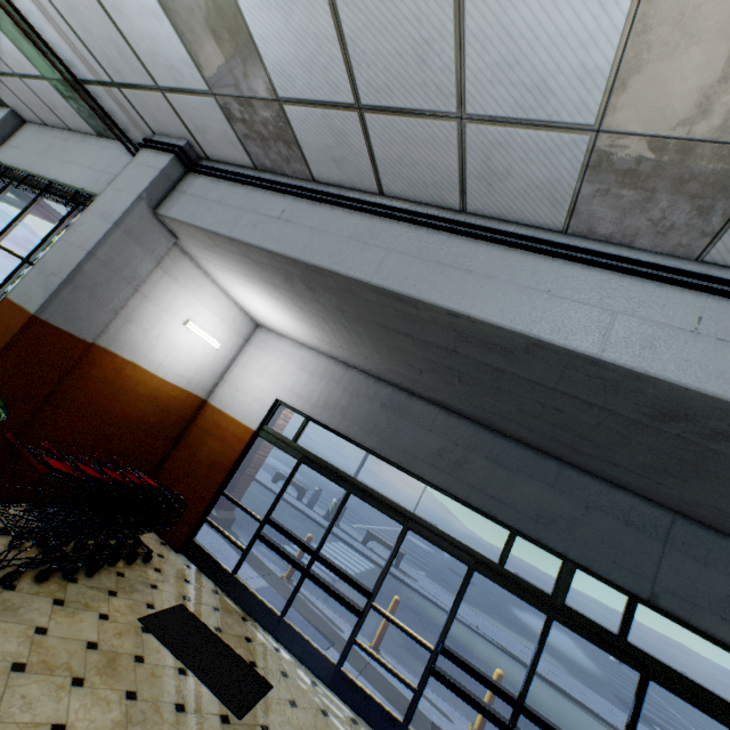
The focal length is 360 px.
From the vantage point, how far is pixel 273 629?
16.9ft

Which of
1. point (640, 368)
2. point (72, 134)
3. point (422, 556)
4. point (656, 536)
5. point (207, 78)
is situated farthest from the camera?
point (422, 556)

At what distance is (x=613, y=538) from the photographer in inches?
178

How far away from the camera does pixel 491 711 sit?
14.1 feet

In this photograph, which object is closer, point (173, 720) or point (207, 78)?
point (173, 720)

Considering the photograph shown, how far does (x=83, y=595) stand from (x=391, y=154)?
5.42 m

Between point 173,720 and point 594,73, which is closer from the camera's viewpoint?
point 594,73

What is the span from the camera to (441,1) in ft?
6.82

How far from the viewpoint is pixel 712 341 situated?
240 cm

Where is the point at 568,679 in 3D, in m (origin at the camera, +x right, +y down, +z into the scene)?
(7.14, 11.02, 12.80)

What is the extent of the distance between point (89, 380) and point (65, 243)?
178 cm

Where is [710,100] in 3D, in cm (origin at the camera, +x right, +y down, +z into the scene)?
(177, -135, 187)

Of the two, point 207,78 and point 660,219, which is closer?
point 660,219

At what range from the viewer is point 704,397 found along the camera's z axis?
2.32 m

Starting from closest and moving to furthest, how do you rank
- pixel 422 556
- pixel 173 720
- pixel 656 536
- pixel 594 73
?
pixel 594 73
pixel 173 720
pixel 656 536
pixel 422 556

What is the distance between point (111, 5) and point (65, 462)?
172 inches

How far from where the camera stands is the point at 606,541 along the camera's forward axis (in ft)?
14.9

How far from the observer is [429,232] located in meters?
3.38

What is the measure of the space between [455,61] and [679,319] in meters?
2.27

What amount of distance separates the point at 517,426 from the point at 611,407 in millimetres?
1692

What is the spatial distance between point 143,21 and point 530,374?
4.76 metres

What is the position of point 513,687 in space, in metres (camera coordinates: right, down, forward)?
(3.74, 8.10, 9.17)

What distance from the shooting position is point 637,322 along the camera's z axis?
2.57 meters
